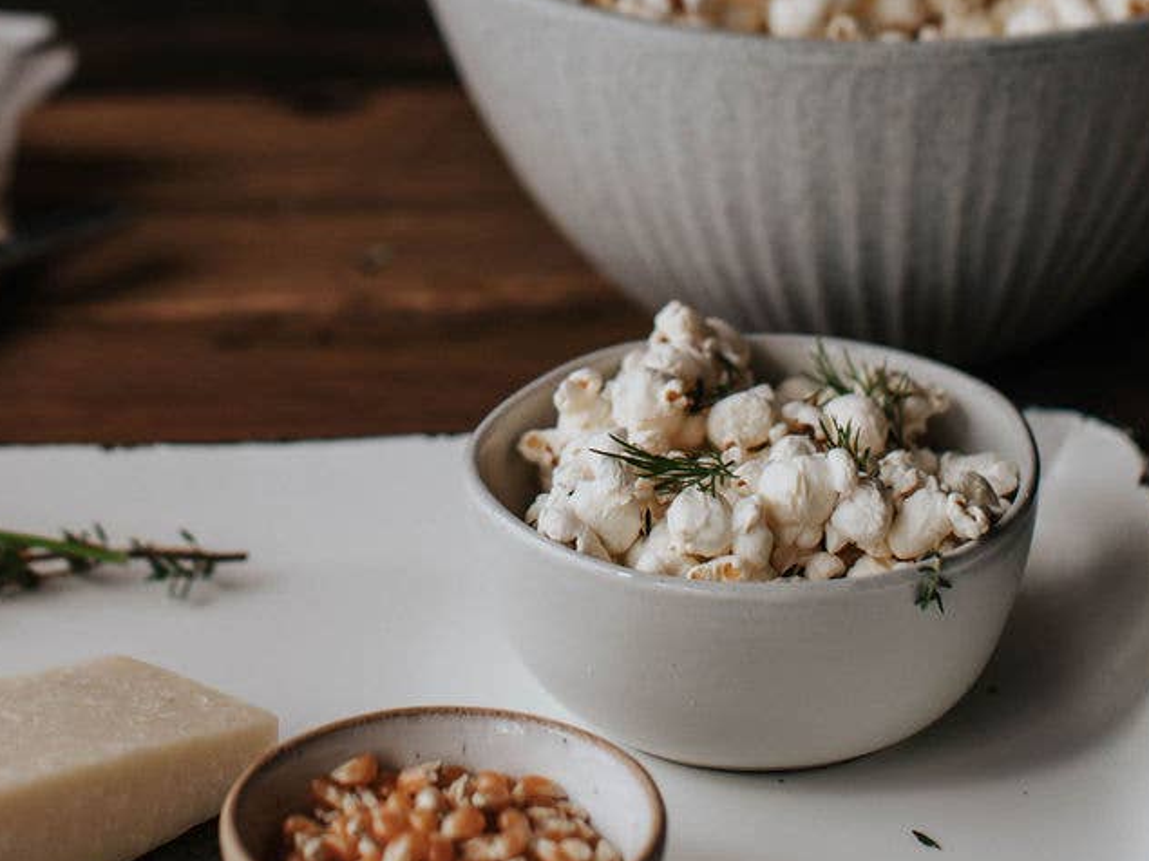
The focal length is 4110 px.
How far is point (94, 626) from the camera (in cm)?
94.8
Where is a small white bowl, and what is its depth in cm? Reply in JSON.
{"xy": [753, 626], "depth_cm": 85.1}
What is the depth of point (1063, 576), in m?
0.945
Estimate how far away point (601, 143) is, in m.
1.011
